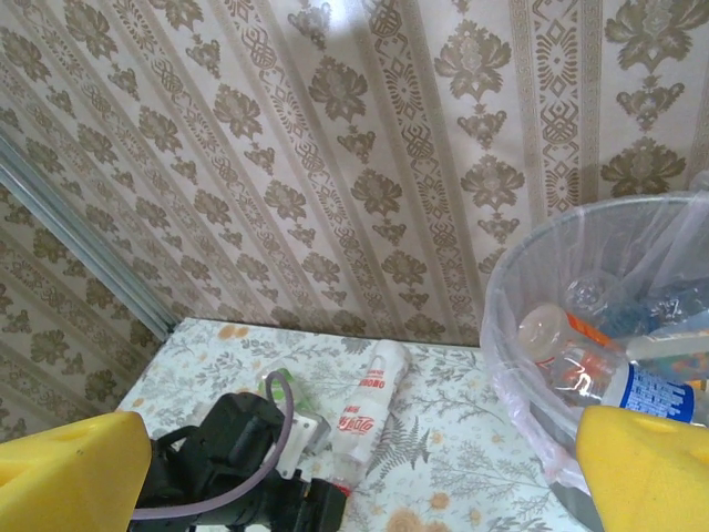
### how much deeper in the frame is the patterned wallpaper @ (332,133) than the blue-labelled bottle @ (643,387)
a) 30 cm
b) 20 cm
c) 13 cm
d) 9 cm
b

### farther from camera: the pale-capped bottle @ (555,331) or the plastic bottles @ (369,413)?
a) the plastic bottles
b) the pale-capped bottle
a

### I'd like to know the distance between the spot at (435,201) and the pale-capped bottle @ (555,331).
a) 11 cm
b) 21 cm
b

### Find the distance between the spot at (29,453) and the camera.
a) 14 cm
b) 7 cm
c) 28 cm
b

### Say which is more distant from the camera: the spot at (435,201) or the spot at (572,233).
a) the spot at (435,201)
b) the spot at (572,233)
a

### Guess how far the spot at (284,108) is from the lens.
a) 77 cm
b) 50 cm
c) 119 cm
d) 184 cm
b

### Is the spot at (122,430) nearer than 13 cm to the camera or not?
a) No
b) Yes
b

